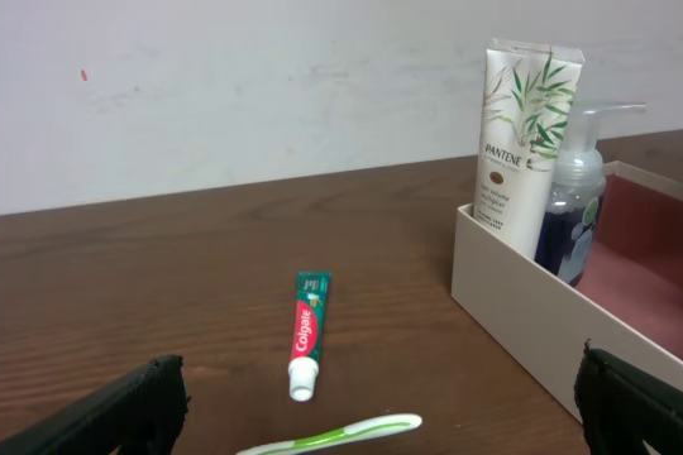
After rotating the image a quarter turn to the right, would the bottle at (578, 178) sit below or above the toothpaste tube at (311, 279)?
below
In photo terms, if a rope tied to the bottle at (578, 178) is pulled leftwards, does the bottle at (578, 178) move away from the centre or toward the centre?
toward the centre
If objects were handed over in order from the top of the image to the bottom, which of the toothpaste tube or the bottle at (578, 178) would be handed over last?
the toothpaste tube
